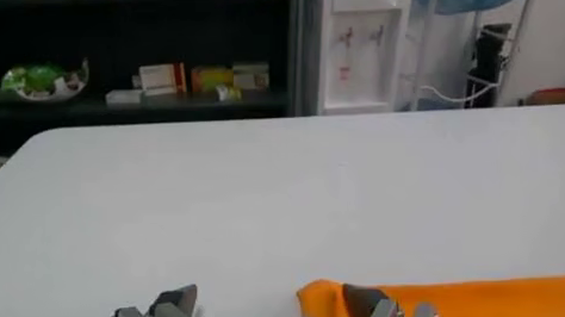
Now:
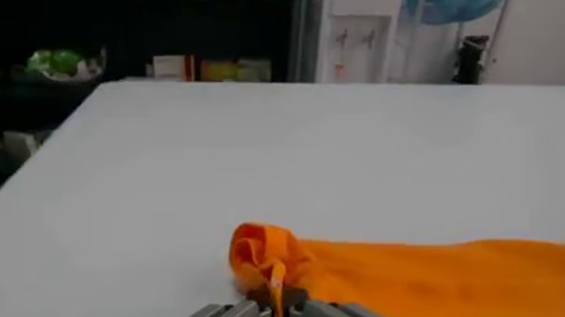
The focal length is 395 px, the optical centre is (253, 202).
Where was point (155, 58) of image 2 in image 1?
[141, 69]
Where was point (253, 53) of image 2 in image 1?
[248, 56]
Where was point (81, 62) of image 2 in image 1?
[59, 79]
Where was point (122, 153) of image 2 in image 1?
[27, 271]
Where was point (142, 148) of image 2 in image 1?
[60, 259]
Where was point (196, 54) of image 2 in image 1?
[185, 62]
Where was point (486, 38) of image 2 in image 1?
[509, 27]
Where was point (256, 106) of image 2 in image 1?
[241, 161]
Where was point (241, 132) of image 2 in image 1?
[215, 217]
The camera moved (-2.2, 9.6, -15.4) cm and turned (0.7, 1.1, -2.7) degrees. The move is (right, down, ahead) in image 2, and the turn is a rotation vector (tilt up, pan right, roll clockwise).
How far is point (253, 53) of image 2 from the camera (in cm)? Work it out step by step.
In image 1: (248, 56)
Lens distortion: small
Without the rotation = (248, 56) rotated by (-0.7, -1.1, 2.7) degrees = (247, 61)
Disparity in y = 61 - 53 = 8 px, too small to triangulate
Depth ≈ 177.5 cm
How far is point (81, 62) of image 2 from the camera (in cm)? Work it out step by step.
In image 1: (59, 79)
Lens distortion: small
Without the rotation = (59, 79) rotated by (-0.7, -1.1, 2.7) degrees = (56, 74)
Disparity in x = 56 - 81 = -25 px
Pixels from centre = 56 - 253 = -197 px
Depth = (focal length · move right - pixels from centre · move ahead) / disparity = (395 · (-2.2) - (-197) · (-15.4)) / (-25) = (-869 - 3033.8) / (-25) = -3902.8 / (-25) = 156.1 cm
